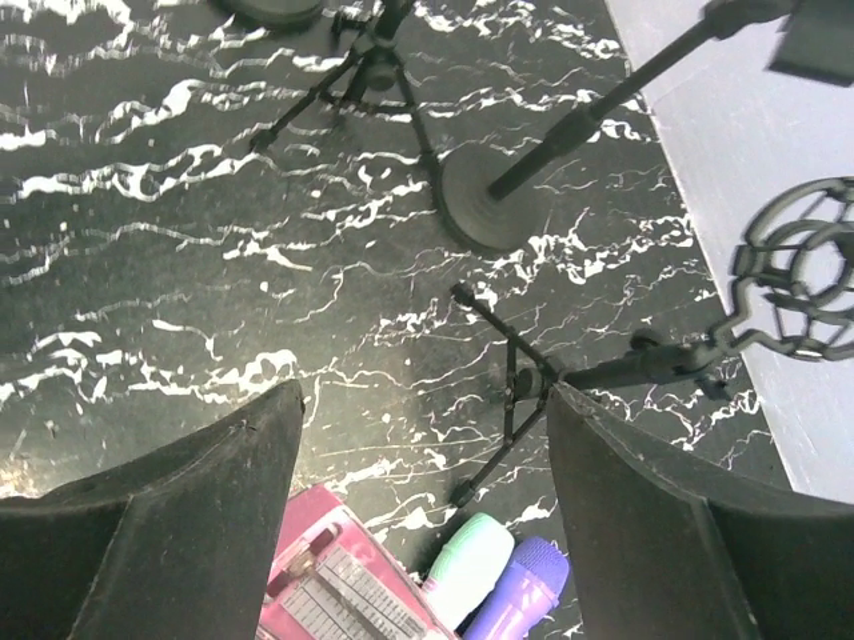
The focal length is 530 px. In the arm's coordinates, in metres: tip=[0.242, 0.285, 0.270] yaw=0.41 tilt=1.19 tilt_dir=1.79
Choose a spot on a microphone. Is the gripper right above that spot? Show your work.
Microphone: at (529, 587)
Spot straight below the gripper: (274, 445)
Offset right in the image ≈ 0.183 m
Offset up in the image ≈ -0.099 m
Image right, in the arm's axes = (cos(yaw), sin(yaw)) = (cos(0.41), sin(0.41)) = (0.917, 0.399)
Image up, in the arm's axes = (-sin(yaw), cos(yaw)) = (-0.399, 0.917)
Move = offset right × image right + offset up × image up = 0.183 × (0.917, 0.399) + (-0.099) × (-0.399, 0.917) = (0.207, -0.018) m
Target = tip + move = (0.242, 0.285) + (0.207, -0.018) = (0.449, 0.267) m
Length of the move = √(0.207² + (-0.018)²) = 0.208 m
Lined up (within 0.02 m)? 0.208 ≥ 0.02, so no
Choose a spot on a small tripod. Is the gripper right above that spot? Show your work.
Small tripod: at (375, 59)
Spot straight below the gripper: (274, 445)
Offset right in the image ≈ 0.030 m
Offset up in the image ≈ 0.260 m
Image right, in the arm's axes = (cos(yaw), sin(yaw)) = (cos(0.41), sin(0.41)) = (0.917, 0.399)
Image up, in the arm's axes = (-sin(yaw), cos(yaw)) = (-0.399, 0.917)
Move = offset right × image right + offset up × image up = 0.030 × (0.917, 0.399) + 0.260 × (-0.399, 0.917) = (-0.076, 0.250) m
Target = tip + move = (0.242, 0.285) + (-0.076, 0.250) = (0.166, 0.535) m
Length of the move = √((-0.076)² + 0.250²) = 0.261 m
Lined up (within 0.02 m)? 0.261 ≥ 0.02, so no
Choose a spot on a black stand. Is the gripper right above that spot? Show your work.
Black stand: at (494, 219)
Spot straight below the gripper: (274, 445)
Offset right in the image ≈ 0.173 m
Offset up in the image ≈ 0.205 m
Image right, in the arm's axes = (cos(yaw), sin(yaw)) = (cos(0.41), sin(0.41)) = (0.917, 0.399)
Image up, in the arm's axes = (-sin(yaw), cos(yaw)) = (-0.399, 0.917)
Move = offset right × image right + offset up × image up = 0.173 × (0.917, 0.399) + 0.205 × (-0.399, 0.917) = (0.077, 0.257) m
Target = tip + move = (0.242, 0.285) + (0.077, 0.257) = (0.319, 0.542) m
Length of the move = √(0.077² + 0.257²) = 0.268 m
Lined up (within 0.02 m)? 0.268 ≥ 0.02, so no
